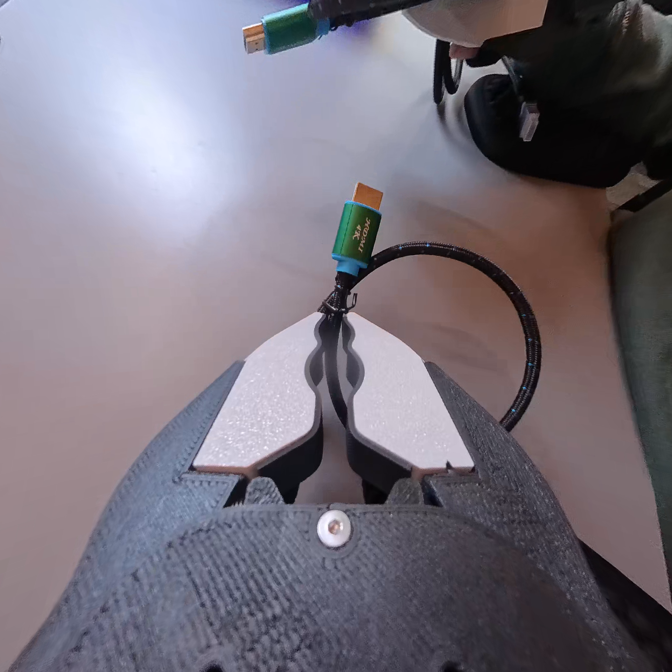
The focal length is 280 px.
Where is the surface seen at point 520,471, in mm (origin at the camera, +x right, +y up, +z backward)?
(42, -30, -64)

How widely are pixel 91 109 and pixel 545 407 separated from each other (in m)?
0.39

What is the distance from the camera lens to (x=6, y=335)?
0.492ft

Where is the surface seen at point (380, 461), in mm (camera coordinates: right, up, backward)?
(11, -30, -67)

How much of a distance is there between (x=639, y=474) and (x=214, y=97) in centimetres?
43.3

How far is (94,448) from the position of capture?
0.14 metres

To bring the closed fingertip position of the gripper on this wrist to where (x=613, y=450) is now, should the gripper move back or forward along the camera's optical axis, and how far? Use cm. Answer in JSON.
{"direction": "forward", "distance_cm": 5.5}

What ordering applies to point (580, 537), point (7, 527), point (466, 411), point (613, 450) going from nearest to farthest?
1. point (466, 411)
2. point (7, 527)
3. point (580, 537)
4. point (613, 450)

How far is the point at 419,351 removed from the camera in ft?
0.64

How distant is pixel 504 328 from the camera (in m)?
0.22

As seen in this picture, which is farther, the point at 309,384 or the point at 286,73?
the point at 286,73

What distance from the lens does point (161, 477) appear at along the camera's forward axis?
61mm

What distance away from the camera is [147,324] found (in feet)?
0.55

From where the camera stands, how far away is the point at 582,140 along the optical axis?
0.28 metres

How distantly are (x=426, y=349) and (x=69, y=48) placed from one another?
36.0 cm

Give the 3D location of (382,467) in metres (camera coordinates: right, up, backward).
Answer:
(0.011, -0.032, -0.068)

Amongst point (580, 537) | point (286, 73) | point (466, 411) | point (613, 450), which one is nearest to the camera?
point (466, 411)

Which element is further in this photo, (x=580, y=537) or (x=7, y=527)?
(x=580, y=537)

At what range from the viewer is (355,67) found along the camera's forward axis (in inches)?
11.27

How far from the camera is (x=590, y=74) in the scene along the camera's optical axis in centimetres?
25.7

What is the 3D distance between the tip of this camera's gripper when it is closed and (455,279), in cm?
12.8

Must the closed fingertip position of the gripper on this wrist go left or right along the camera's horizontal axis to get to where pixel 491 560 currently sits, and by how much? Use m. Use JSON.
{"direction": "right", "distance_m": 0.026}

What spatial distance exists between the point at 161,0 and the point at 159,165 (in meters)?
0.20

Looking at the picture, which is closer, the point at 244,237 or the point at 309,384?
the point at 309,384

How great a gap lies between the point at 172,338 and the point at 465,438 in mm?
163

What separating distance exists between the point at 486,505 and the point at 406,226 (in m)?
0.21

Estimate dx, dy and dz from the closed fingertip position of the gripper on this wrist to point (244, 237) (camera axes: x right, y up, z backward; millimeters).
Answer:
(-64, 60, -54)
